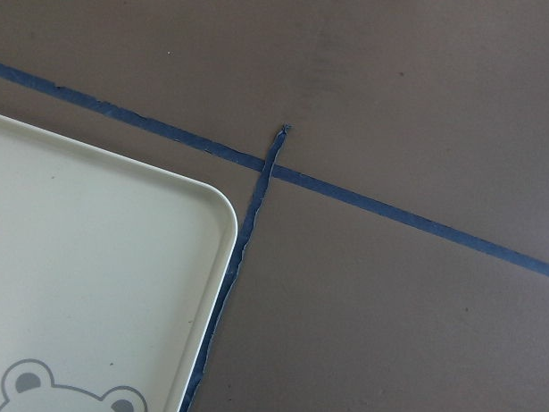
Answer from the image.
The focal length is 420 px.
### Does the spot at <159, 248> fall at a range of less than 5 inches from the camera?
No

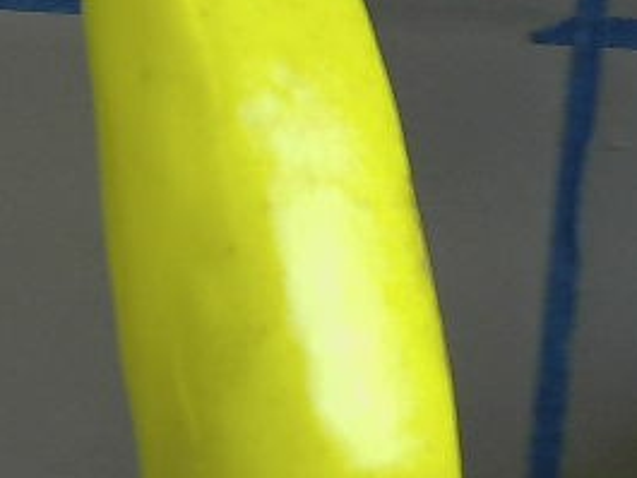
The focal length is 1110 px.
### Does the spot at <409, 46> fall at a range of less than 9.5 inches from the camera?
No

